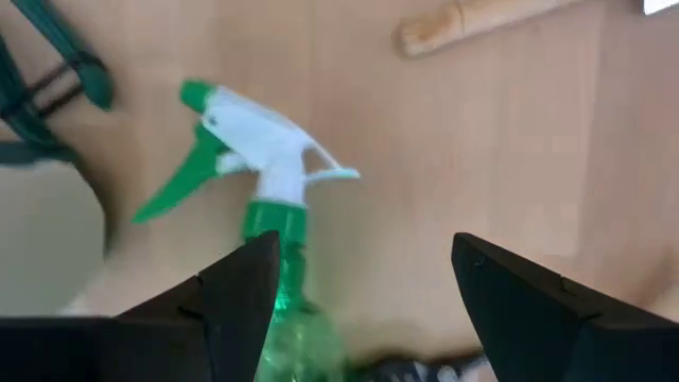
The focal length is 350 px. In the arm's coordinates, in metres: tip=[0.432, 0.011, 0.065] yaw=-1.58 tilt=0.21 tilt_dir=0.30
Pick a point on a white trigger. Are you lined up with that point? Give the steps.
White trigger: at (265, 159)
Going straight down, the gripper lands at: (367, 201)
Error right in the image ≈ -0.047 m
Error up in the image ≈ 0.023 m
Image right, in the arm's axes = (cos(yaw), sin(yaw)) = (cos(-1.58), sin(-1.58)) = (-0.009, -1.000)
Image up, in the arm's axes = (-sin(yaw), cos(yaw)) = (1.000, -0.009)
Move = error right × image right + error up × image up = -0.047 × (-0.009, -1.000) + 0.023 × (1.000, -0.009) = (0.023, 0.047) m
Goal = tip + move = (0.432, 0.011) + (0.023, 0.047) = (0.455, 0.058) m
Length of the move = √(0.023² + 0.047²) = 0.052 m
Lined up (within 0.02 m)? 0.052 ≥ 0.02, so no
